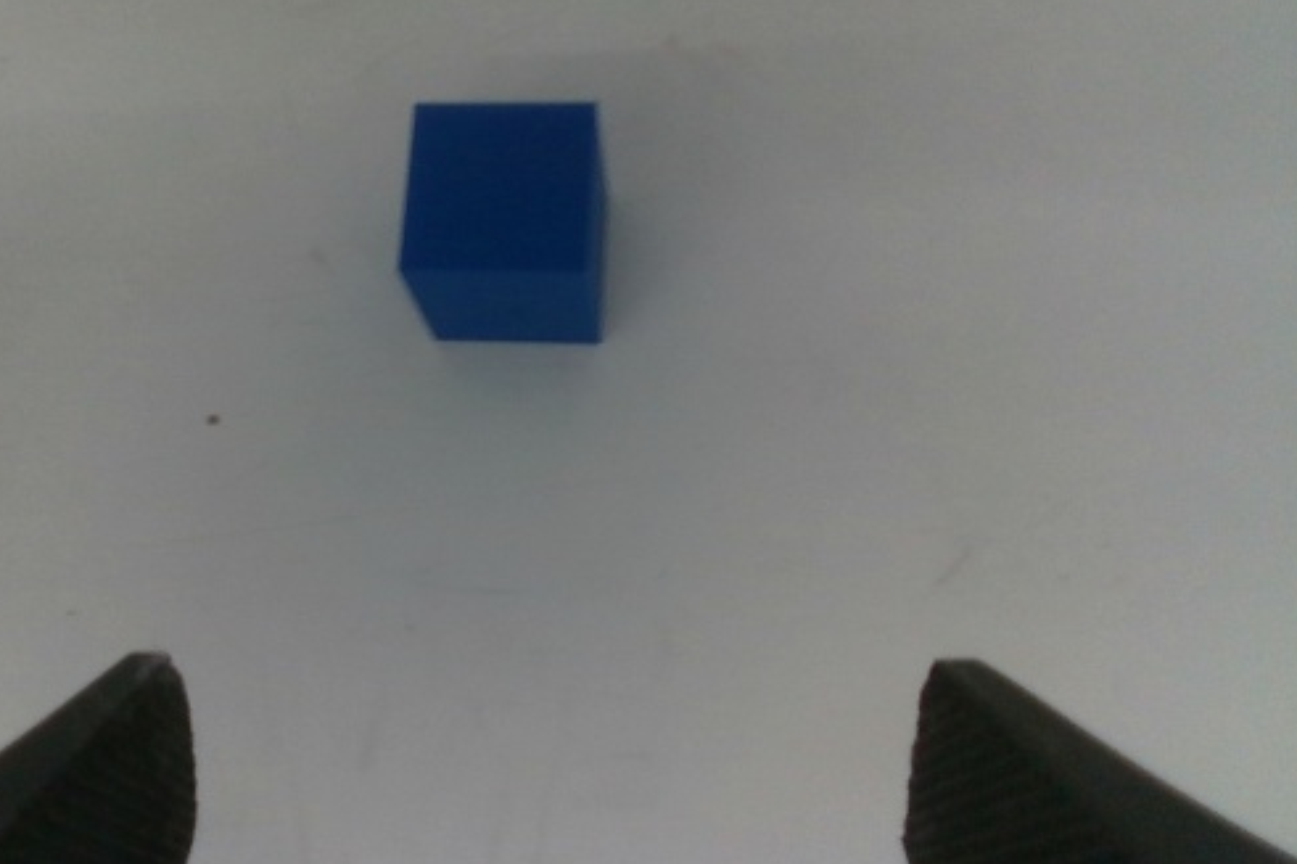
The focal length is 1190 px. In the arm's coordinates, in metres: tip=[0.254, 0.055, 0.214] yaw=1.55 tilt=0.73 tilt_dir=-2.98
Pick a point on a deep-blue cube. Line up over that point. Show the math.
Deep-blue cube: at (508, 223)
Where the gripper would land: (645, 820)
Offset right in the image ≈ -0.028 m
Offset up in the image ≈ 0.147 m
Image right, in the arm's axes = (cos(yaw), sin(yaw)) = (cos(1.55), sin(1.55)) = (0.021, 1.000)
Image up, in the arm's axes = (-sin(yaw), cos(yaw)) = (-1.000, 0.021)
Move = offset right * image right + offset up * image up = -0.028 * (0.021, 1.000) + 0.147 * (-1.000, 0.021) = (-0.148, -0.025) m
Goal = tip + move = (0.254, 0.055) + (-0.148, -0.025) = (0.106, 0.030) m
Distance to move = sqrt((-0.148)^2 + (-0.025)^2) = 0.150 m
Lined up already (within 0.02 m)? 0.150 >= 0.02, so no
